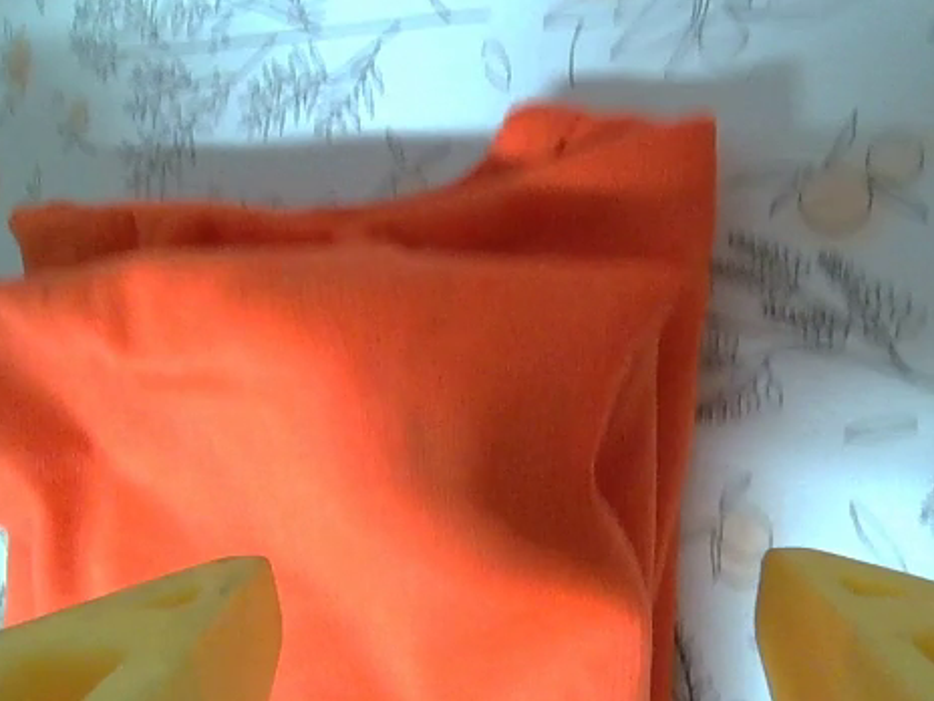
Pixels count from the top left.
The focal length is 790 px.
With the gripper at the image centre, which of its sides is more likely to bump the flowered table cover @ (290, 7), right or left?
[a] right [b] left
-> b
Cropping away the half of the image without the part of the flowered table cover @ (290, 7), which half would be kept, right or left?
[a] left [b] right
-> a
